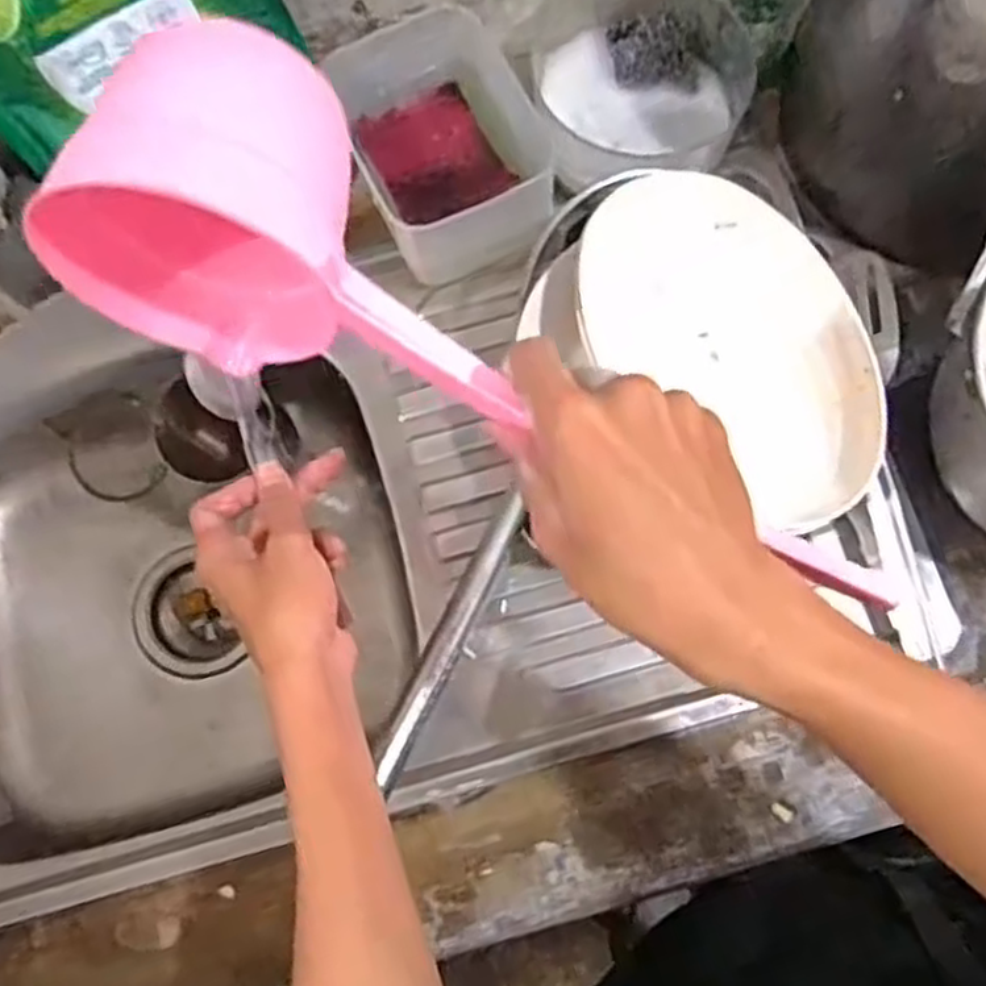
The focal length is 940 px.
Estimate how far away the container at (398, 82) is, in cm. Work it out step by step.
Endpoints: (389, 24), (504, 262)
True size ≈ 18.7 cm
Size in the image = √((504 − 389)² + (262 − 24)²) = 264 px
Depth = focal length × true size ÷ size in the image = 940 × 18.7 ÷ 264 = 66.6 cm
